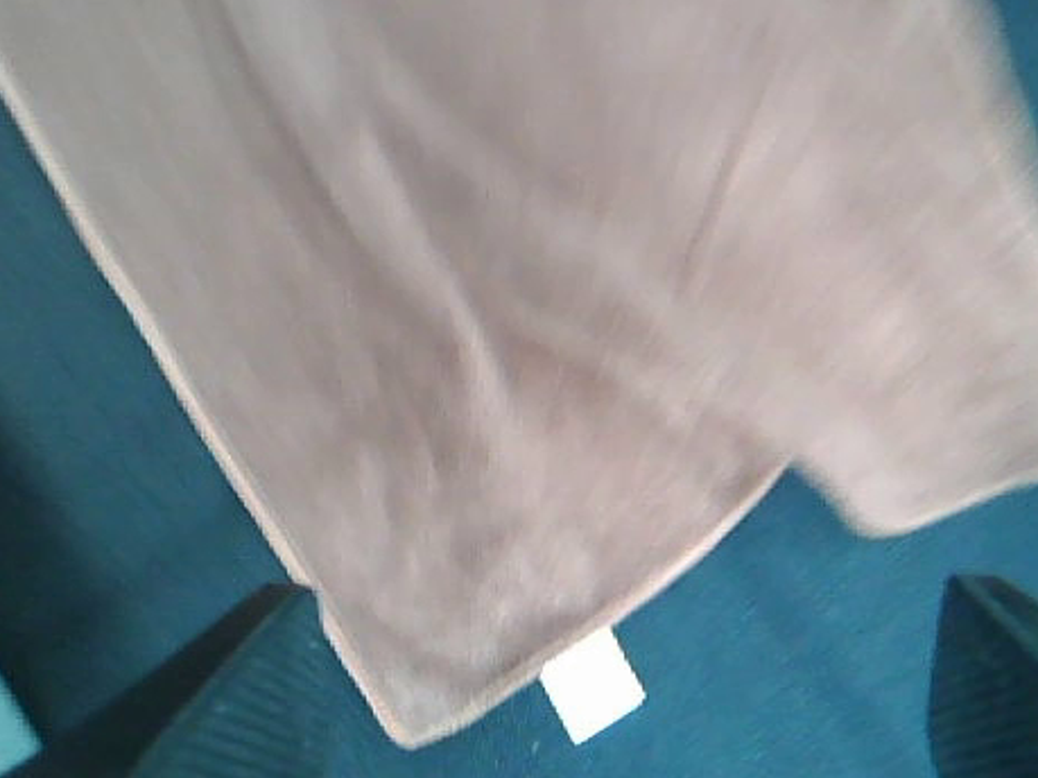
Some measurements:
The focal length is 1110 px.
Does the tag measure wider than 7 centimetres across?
No.
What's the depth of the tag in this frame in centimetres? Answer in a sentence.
In camera coordinates, the tag has a depth of 40.8 centimetres.
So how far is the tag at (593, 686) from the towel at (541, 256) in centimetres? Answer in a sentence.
Taking depth into account, the tag and the towel are 15.9 centimetres apart.
